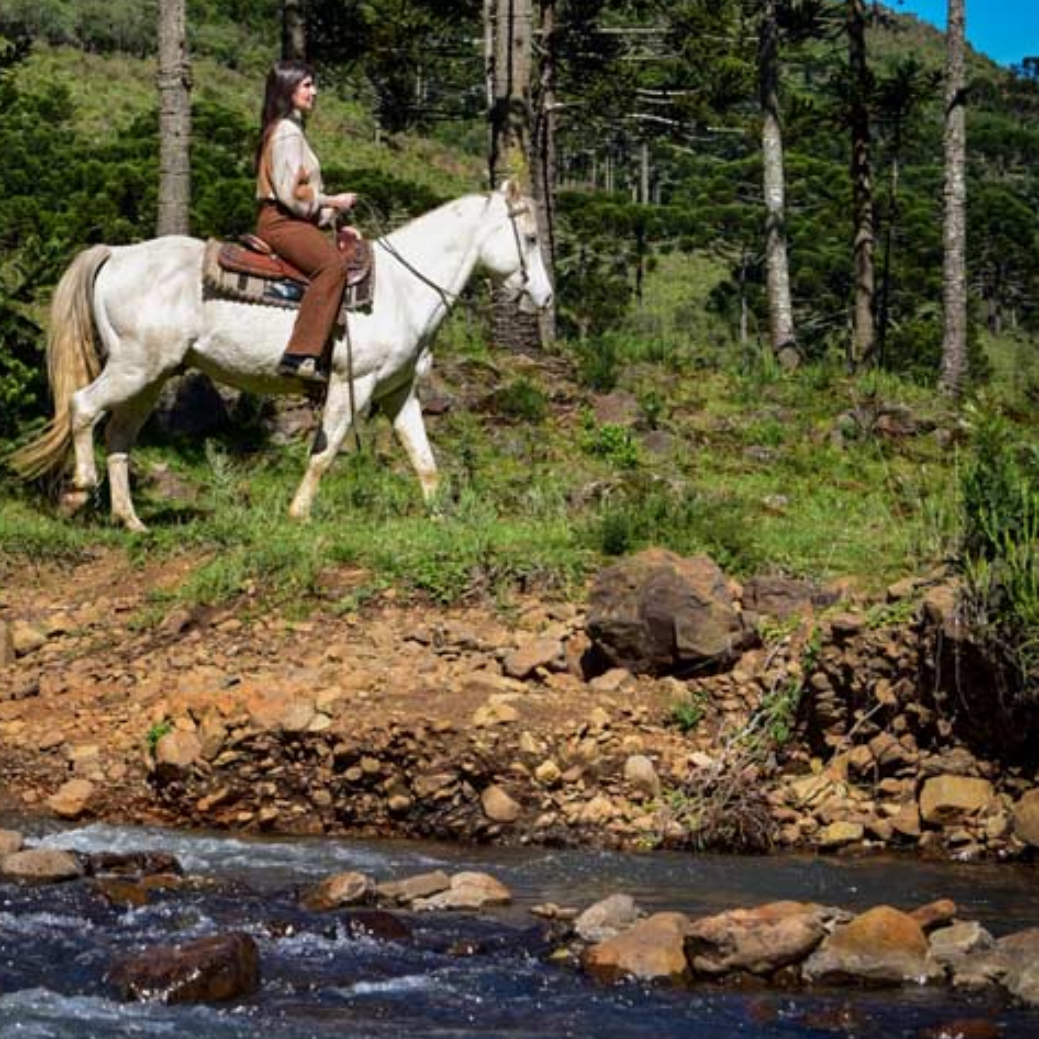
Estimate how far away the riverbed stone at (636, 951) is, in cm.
597.7
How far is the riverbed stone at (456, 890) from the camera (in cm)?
680.1
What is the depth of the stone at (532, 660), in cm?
895.3
